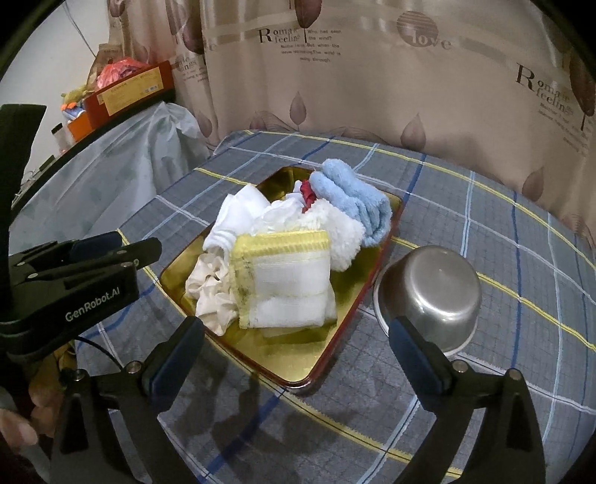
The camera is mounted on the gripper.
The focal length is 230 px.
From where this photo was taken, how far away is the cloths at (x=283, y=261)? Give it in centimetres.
The camera is 15.2 centimetres from the cloths at (x=283, y=261).
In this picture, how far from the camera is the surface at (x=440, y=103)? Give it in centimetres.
Roughly 28.9 centimetres from the viewpoint.
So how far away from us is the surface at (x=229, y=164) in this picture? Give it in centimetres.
About 44.8 centimetres from the camera.
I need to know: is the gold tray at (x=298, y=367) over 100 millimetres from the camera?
yes
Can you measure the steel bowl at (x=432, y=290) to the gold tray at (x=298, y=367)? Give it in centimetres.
Around 13.5 centimetres, point to point.
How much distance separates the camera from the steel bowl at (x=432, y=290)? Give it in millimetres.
Its depth is about 173 millimetres.
